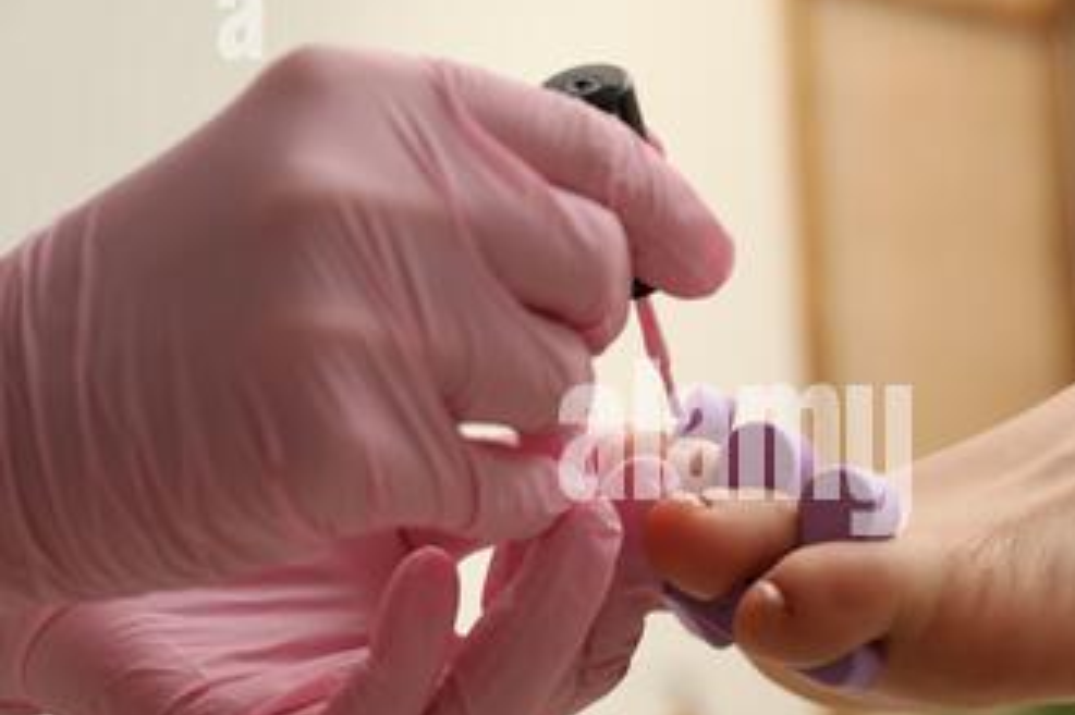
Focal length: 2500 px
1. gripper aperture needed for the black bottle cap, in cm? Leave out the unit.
1.5
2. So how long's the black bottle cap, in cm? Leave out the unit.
3.7
